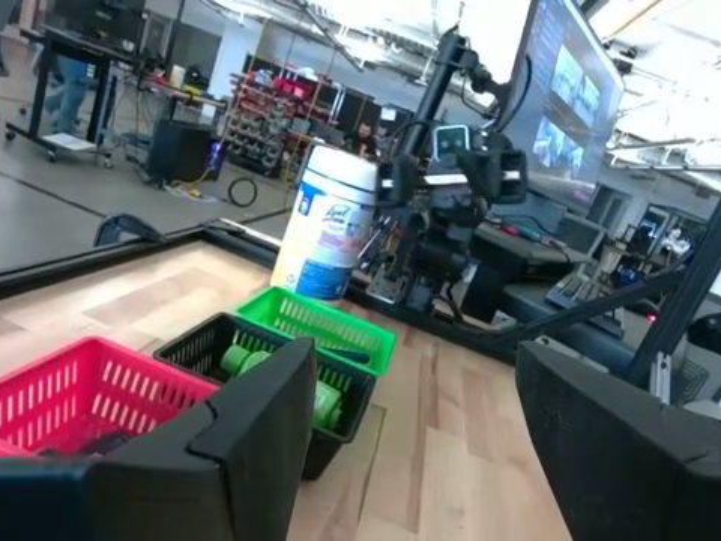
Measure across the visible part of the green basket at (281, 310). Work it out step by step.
Physical size ≈ 16.9 cm
Edge pixels: (254, 297), (390, 357)
Size in pixels = sqrt((390 - 254)^2 + (357 - 297)^2) = 149 px
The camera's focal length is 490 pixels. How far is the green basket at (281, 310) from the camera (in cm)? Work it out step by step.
Depth = focal length * physical size / size in pixels = 490 * 16.9 / 149 = 55.6 cm
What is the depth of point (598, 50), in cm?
132.9
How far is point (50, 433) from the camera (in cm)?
29.3
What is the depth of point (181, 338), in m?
0.389
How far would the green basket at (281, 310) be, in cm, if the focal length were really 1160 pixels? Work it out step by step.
Depth = focal length * physical size / size in pixels = 1160 * 16.9 / 149 = 131.6 cm
